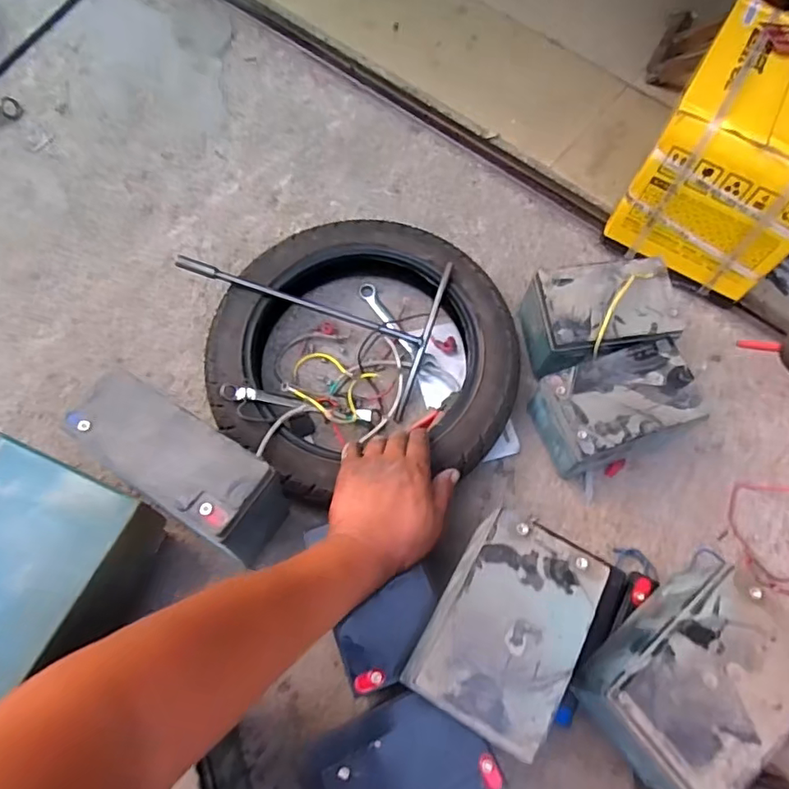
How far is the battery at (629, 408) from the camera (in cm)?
61.1
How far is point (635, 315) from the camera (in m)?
0.598
